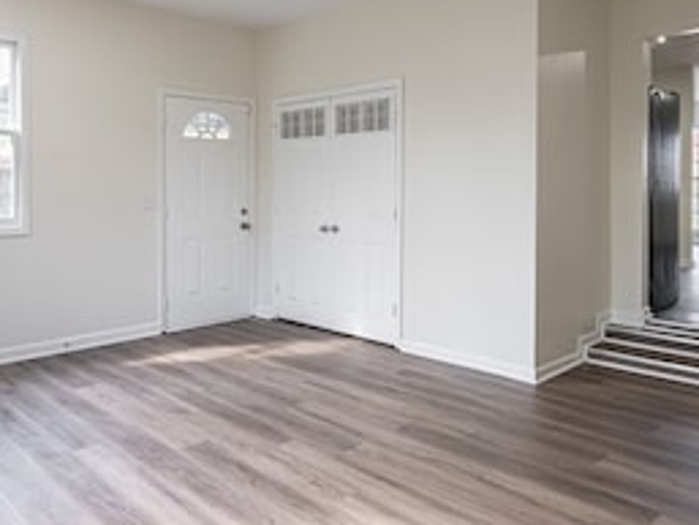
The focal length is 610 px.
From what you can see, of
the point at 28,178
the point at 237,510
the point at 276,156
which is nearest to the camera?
the point at 237,510

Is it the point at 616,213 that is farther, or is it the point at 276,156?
the point at 276,156

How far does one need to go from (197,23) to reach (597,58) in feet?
11.3

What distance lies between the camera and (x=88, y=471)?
289 centimetres

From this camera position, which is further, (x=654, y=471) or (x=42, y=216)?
(x=42, y=216)

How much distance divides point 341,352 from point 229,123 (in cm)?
248

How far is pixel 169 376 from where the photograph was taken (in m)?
4.25

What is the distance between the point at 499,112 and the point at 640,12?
1569mm

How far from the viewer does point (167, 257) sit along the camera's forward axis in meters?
5.38

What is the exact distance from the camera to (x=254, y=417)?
11.7 ft

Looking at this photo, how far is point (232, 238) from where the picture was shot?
19.4 ft

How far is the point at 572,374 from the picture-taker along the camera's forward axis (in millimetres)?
4430

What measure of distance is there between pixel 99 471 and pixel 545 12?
3756 millimetres

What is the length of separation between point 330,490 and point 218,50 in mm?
4266

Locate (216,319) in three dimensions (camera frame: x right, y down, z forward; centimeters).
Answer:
(-130, 50, 585)

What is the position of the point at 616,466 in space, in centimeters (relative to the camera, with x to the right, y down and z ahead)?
(123, 92, 306)

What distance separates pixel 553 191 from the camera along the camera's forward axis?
4243 millimetres

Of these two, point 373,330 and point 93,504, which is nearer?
point 93,504

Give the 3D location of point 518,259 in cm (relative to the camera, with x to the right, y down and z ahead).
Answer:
(111, -5, 417)

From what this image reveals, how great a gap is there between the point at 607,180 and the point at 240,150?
331 centimetres

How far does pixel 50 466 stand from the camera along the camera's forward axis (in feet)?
9.61

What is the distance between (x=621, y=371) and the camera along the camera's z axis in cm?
452

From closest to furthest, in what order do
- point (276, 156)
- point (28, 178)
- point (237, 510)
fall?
1. point (237, 510)
2. point (28, 178)
3. point (276, 156)
